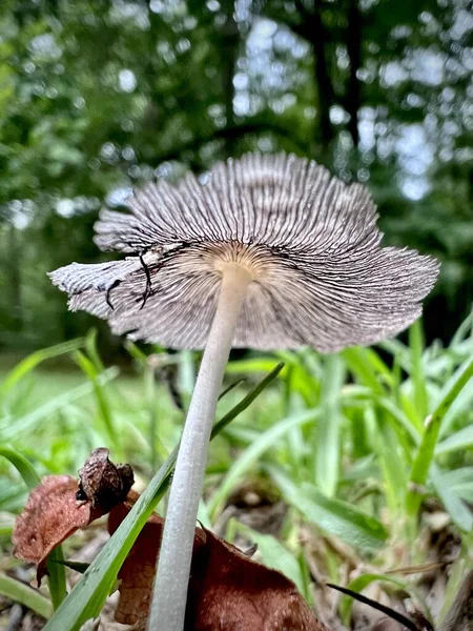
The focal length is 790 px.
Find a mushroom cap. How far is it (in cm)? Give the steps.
Location: (265, 239)
Edges: (50, 273), (435, 264)
Size in pixels = sqrt((435 - 50)^2 + (273 - 264)^2) = 385 px
Physical size: about 5.1 cm
Distance from the camera = focal length * physical size / size in pixels = 790 * 5.1 / 385 = 10.5 cm
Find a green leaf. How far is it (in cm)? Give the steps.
Location: (329, 425)
Edges: (326, 493), (333, 354)
Size in pixels = sqrt((333 - 326)^2 + (493 - 354)^2) = 139 px
Physical size: about 3.3 cm
Distance from the camera = focal length * physical size / size in pixels = 790 * 3.3 / 139 = 18.8 cm
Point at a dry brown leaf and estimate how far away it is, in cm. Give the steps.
Location: (67, 507)
Edges: (14, 552), (128, 465)
Size in pixels = sqrt((128 - 14)^2 + (552 - 465)^2) = 143 px
Physical size: about 1.8 cm
Distance from the camera = focal length * physical size / size in pixels = 790 * 1.8 / 143 = 9.9 cm
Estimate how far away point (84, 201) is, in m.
0.255
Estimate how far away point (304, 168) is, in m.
0.090
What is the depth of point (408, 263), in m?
0.101
